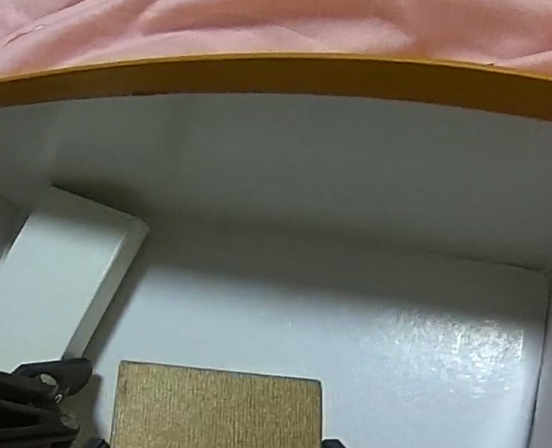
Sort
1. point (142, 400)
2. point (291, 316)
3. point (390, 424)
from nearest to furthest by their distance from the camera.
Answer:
point (142, 400), point (390, 424), point (291, 316)

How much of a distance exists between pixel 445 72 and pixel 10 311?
8.41 inches

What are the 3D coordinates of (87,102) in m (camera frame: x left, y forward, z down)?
(0.068, 0.197, -0.047)

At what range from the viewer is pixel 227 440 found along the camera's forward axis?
121mm

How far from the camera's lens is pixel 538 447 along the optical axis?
16.5 cm

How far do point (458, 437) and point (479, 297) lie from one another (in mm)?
58

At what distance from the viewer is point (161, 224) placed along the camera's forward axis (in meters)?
0.28

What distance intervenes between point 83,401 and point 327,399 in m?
0.12

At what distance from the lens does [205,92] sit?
0.581 feet

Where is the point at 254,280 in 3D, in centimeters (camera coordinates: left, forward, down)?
(0.9, 25.0, 2.5)

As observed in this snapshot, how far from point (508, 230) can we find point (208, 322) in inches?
5.31

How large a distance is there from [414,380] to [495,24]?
7.63 inches

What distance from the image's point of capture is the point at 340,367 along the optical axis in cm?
22.2

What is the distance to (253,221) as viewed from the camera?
25.7 centimetres

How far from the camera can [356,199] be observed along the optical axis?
0.21m

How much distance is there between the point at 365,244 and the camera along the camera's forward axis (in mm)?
243

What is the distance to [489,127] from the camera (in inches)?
6.01

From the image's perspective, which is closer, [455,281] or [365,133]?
[365,133]

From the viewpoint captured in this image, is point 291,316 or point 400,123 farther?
point 291,316

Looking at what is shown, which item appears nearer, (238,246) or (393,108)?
(393,108)

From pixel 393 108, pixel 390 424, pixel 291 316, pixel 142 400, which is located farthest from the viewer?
pixel 291 316

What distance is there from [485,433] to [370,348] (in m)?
0.06

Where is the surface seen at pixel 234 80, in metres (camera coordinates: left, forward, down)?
(0.012, 0.168, -0.045)
